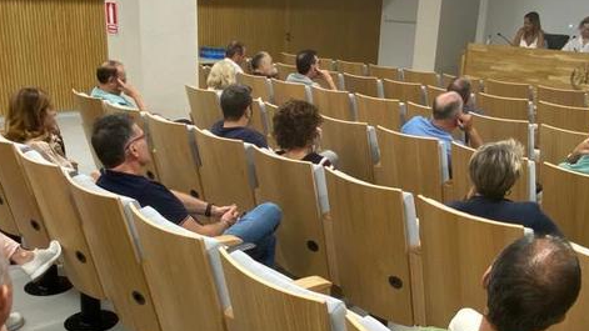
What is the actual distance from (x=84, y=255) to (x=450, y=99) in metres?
2.48

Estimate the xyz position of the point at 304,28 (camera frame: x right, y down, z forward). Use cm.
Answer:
(20, -262, 1190)

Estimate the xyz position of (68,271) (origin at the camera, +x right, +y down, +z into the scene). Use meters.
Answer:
(-1.07, 0.50, 2.87)

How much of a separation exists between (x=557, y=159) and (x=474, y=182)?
187 cm

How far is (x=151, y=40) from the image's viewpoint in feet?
21.4

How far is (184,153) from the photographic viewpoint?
12.8ft

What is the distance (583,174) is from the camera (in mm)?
2794

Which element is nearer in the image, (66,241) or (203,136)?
(66,241)

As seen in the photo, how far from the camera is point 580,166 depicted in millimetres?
3114

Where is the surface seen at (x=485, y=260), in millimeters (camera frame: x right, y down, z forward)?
(666, 331, 2069)

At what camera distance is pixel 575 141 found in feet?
12.4

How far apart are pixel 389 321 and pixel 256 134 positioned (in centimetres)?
148

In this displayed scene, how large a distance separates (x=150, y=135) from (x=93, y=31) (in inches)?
202

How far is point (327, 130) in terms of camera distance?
4.23 meters

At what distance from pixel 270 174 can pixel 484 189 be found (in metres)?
1.12

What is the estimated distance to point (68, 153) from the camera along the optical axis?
21.3ft

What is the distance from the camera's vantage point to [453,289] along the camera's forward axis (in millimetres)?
2254

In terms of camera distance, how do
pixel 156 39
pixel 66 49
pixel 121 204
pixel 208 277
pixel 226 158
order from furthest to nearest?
pixel 66 49 > pixel 156 39 > pixel 226 158 > pixel 121 204 > pixel 208 277

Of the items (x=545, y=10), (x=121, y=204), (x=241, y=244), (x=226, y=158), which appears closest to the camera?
(x=121, y=204)

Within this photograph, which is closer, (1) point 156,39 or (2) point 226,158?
(2) point 226,158

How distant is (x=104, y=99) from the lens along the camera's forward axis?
4.93 meters

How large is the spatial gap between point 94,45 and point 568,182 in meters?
7.52

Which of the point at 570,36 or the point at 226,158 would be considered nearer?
the point at 226,158
